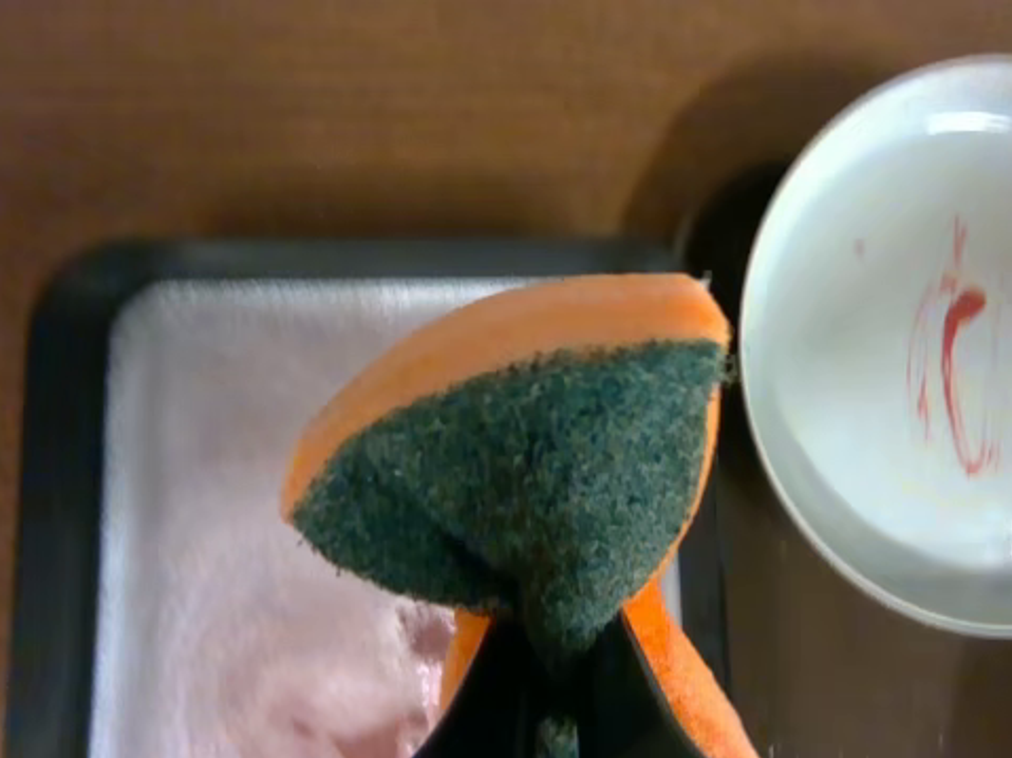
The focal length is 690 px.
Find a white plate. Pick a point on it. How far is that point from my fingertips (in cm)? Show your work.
Where the fingertips would meet: at (560, 624), depth: about 9.5 cm
White plate: at (994, 294), depth: about 24.9 cm
Ahead = object depth - fingertip depth = 24.9 - 9.5 = 15.4 cm
Right of the fingertips: about 15.7 cm
Down from the fingertips: about -6.6 cm
Total distance = sqrt(ahead^2 + right^2 + down^2) = sqrt(15.4^2 + 15.7^2 + (-6.6)^2) = 23.0 cm
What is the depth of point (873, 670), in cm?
23.6
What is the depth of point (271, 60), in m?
0.248
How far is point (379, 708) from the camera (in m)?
0.207
